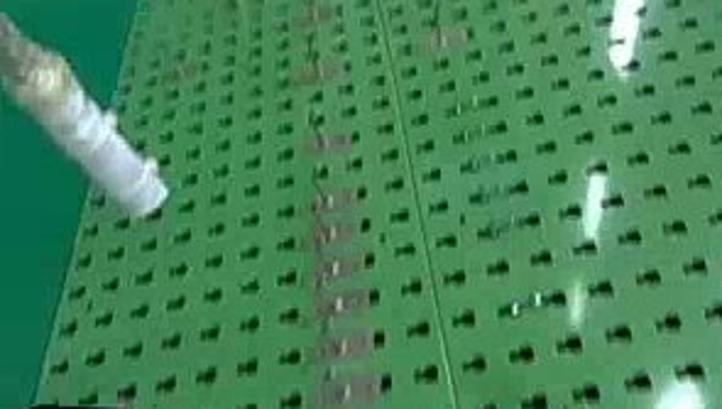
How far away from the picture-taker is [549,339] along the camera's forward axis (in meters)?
0.531

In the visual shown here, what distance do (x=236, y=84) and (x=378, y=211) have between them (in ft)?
1.237

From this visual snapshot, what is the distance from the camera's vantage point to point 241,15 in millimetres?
995

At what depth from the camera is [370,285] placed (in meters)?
0.622

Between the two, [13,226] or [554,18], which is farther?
[554,18]

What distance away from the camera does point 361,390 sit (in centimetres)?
55.8

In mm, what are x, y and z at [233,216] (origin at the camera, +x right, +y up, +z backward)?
(-171, -16, -736)

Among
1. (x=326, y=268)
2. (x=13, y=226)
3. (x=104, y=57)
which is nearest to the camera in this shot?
(x=326, y=268)

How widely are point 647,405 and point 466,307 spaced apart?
7.73 inches

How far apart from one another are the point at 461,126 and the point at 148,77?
1.930ft

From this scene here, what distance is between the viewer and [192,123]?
867 millimetres

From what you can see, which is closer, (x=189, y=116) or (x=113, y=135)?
(x=113, y=135)

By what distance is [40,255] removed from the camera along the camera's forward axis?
0.726 metres

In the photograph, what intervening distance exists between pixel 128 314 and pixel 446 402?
16.55 inches

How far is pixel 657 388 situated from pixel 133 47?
40.11 inches

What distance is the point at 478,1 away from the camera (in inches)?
33.11

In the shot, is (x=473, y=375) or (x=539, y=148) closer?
(x=473, y=375)

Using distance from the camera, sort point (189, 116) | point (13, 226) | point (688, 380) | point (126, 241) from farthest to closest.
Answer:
point (189, 116)
point (126, 241)
point (13, 226)
point (688, 380)

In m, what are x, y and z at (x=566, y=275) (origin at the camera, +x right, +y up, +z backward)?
(0.224, -0.077, -0.560)

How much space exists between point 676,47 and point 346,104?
1.543ft

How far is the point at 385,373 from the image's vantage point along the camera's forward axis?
561mm

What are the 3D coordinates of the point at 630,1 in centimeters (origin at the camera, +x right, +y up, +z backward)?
(40.3, 30.5, -75.1)

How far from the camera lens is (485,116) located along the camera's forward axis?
2.326ft
